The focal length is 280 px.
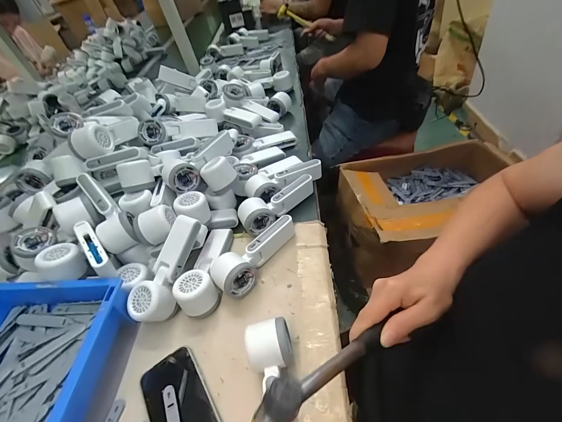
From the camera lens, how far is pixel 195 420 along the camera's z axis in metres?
0.342

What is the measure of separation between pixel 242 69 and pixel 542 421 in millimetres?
1102

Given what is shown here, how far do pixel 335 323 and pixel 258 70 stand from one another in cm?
88.7

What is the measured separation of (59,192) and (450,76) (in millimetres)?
2155

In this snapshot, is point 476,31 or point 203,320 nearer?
point 203,320

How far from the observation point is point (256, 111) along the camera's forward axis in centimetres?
74.5

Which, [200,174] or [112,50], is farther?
[112,50]

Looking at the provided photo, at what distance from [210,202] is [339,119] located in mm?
674

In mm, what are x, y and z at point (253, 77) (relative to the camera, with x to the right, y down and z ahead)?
(-98, -470, 991)

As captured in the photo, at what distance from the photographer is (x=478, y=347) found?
1.187 feet

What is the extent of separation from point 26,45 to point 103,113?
1.643 metres

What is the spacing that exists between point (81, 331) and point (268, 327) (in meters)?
0.267

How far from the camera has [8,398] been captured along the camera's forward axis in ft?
1.084

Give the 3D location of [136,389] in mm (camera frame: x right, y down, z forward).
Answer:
(-196, 242, 381)

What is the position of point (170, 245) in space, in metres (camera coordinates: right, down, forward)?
(-0.177, 0.056, 0.452)

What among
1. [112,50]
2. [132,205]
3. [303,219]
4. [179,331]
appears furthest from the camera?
[112,50]

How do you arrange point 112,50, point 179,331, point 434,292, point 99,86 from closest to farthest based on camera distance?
point 434,292 → point 179,331 → point 99,86 → point 112,50

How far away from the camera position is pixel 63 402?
330mm

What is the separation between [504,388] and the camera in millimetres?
337

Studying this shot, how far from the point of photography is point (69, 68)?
1524 millimetres

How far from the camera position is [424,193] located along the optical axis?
0.998 meters

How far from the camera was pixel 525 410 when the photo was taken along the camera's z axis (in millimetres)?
320

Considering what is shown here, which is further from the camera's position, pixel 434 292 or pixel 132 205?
pixel 132 205
